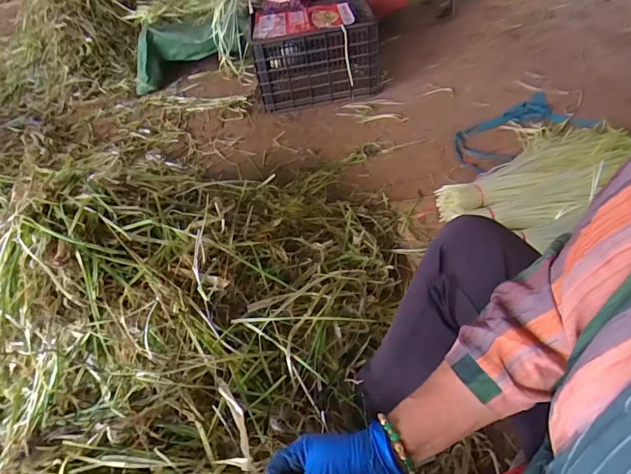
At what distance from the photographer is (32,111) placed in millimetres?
1683

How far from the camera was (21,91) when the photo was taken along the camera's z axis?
173.2cm

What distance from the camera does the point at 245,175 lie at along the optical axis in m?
1.314

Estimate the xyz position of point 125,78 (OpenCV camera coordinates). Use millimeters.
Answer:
(-854, -709, 1780)

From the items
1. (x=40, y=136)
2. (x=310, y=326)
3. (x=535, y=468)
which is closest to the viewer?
(x=535, y=468)

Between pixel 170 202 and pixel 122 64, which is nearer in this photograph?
pixel 170 202

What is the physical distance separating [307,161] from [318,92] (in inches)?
15.00

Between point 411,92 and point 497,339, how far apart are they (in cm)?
140.4

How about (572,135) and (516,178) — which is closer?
(516,178)

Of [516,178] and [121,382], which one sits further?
[516,178]

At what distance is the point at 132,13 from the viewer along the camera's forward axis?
1735 millimetres

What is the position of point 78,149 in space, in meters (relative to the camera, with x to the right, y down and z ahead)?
(-0.882, -0.326, 1.474)

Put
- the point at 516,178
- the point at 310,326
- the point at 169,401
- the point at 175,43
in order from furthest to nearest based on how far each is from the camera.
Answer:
the point at 175,43
the point at 516,178
the point at 310,326
the point at 169,401

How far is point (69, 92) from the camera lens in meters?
1.693

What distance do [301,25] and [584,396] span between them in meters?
1.429

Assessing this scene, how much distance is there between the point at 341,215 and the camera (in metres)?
1.089

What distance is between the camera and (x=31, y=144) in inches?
57.38

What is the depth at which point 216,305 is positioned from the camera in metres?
0.761

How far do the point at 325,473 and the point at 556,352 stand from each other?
234 mm

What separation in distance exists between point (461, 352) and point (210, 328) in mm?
482

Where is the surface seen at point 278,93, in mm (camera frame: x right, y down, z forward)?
(-142, -549, 1520)

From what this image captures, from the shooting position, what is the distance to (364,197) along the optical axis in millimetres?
1171

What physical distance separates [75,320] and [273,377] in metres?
0.365
